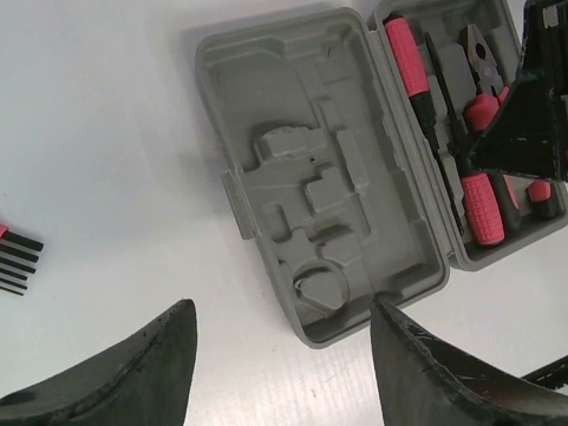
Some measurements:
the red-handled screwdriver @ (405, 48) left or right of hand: right
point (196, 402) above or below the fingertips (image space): below
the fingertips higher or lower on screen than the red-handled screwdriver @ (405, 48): lower
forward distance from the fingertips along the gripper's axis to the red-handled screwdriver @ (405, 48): 23.1 centimeters
